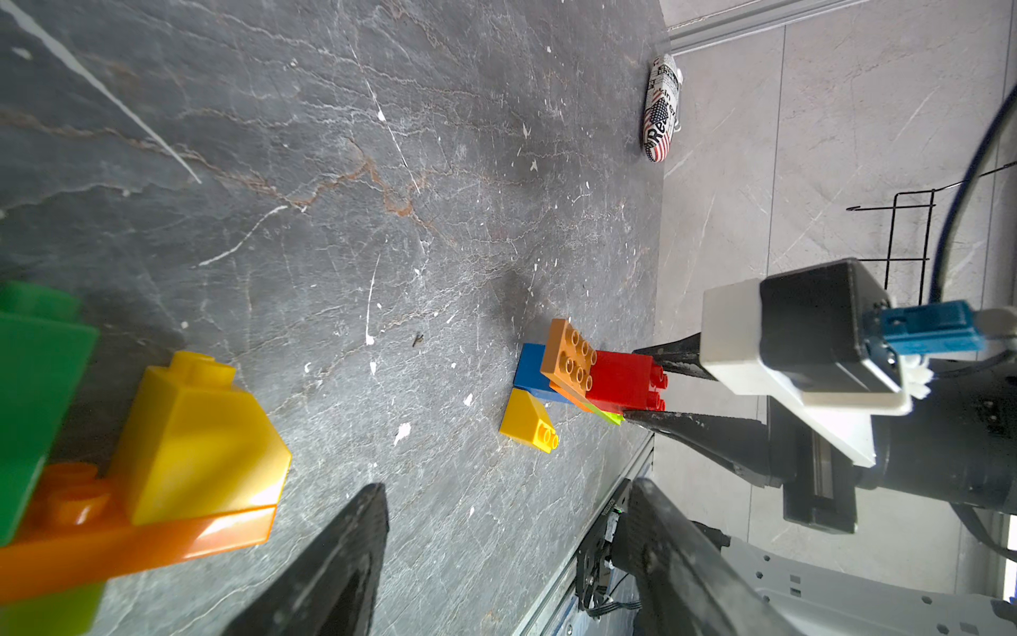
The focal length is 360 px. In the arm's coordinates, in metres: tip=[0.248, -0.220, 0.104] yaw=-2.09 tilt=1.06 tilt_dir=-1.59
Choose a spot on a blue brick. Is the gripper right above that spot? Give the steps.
Blue brick: pixel (531, 369)
Spot straight below the gripper: (322, 434)
Gap right in the image ≈ 0.150 m
Gap up in the image ≈ 0.000 m
Image right, in the arm's axes = (cos(yaw), sin(yaw)) = (cos(-2.09), sin(-2.09)) = (-0.496, -0.868)
Image up, in the arm's axes = (-sin(yaw), cos(yaw)) = (0.868, -0.496)
Move = gap right · image right + gap up · image up = 0.150 · (-0.496, -0.868) + 0.000 · (0.868, -0.496) = (-0.074, -0.130) m
Goal = tip + move = (0.248, -0.220) + (-0.074, -0.130) = (0.174, -0.350) m
Length of the move = √((-0.074)² + (-0.130)²) = 0.150 m
Lined up (within 0.02 m)? 0.150 ≥ 0.02, so no
